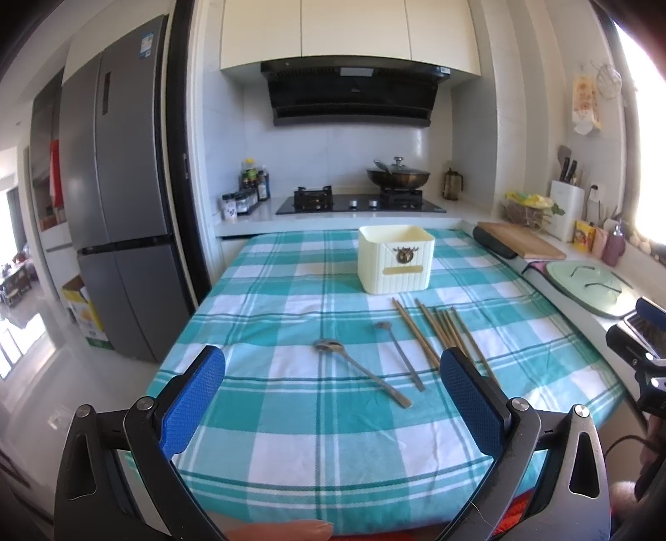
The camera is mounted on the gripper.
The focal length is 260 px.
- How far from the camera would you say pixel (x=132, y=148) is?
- I'd say 72.4cm.
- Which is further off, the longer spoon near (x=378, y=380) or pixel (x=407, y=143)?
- Looks like pixel (x=407, y=143).
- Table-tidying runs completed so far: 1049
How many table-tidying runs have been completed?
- 1049 runs.
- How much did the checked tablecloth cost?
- Can't tell from the photo.
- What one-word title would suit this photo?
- Kitchen
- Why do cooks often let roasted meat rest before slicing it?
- Resting helps the meat hold on to its juices when it is cut.
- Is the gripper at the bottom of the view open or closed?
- It's open.
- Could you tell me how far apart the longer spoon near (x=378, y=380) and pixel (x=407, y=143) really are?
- About 140.8cm, straight-line.
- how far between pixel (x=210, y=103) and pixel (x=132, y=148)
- My estimate is 37.9cm.
